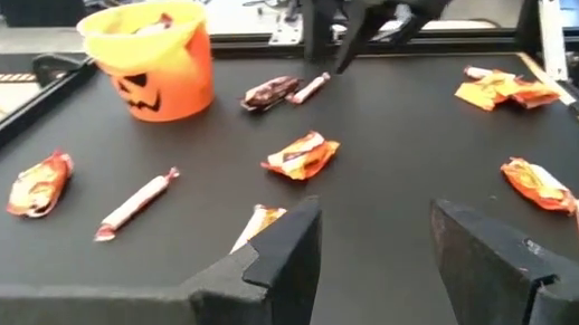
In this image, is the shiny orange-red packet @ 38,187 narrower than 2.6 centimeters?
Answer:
no
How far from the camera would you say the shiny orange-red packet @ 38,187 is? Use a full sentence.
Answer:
The range from the camera to the shiny orange-red packet @ 38,187 is 33.7 centimeters.
